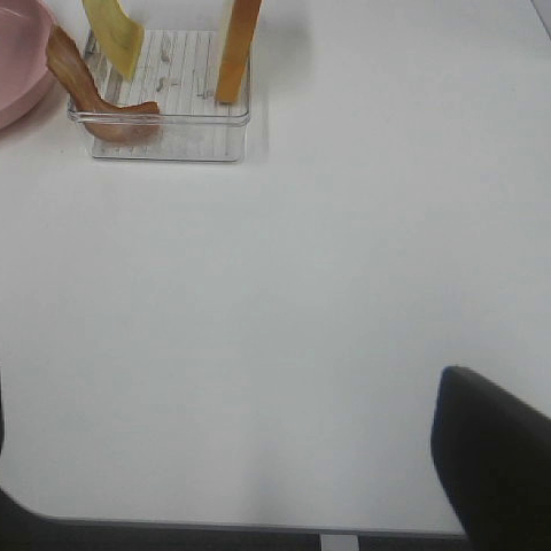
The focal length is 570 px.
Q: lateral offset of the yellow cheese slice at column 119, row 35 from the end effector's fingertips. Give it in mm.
Left by 80 mm
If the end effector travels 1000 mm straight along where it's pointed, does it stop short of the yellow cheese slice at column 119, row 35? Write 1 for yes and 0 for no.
0
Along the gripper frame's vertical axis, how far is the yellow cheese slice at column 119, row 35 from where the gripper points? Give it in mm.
Up by 72 mm
